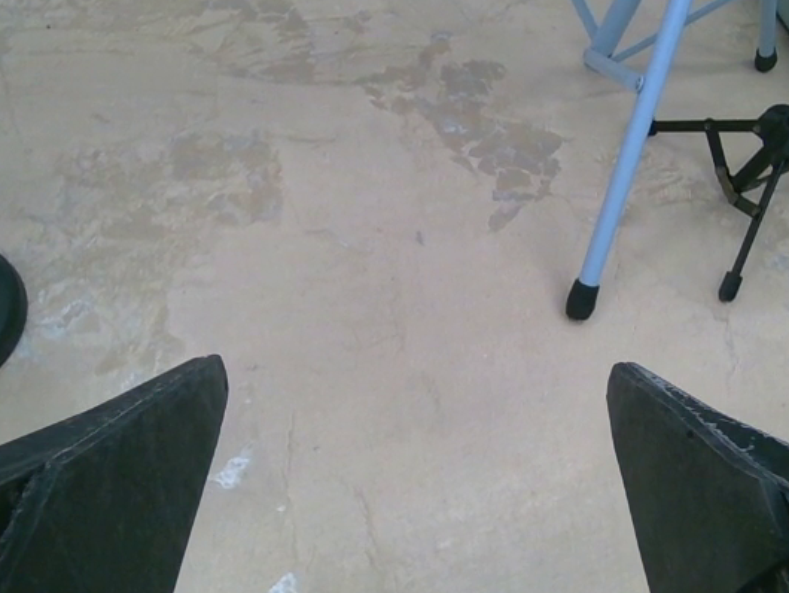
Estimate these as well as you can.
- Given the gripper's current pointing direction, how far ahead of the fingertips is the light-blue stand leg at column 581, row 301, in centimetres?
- 19.2 centimetres
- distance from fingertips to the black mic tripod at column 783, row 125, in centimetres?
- 40.4 centimetres
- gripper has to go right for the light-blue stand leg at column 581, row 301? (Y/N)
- Y
